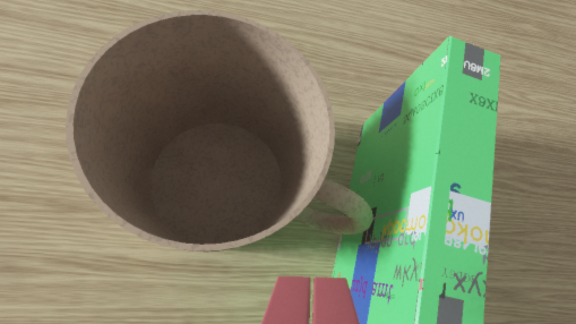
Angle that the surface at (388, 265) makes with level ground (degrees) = 90
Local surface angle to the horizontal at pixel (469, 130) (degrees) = 0
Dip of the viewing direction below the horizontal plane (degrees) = 72
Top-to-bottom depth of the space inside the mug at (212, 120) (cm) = 10.4
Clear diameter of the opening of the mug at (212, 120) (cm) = 8.6
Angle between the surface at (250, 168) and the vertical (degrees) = 90
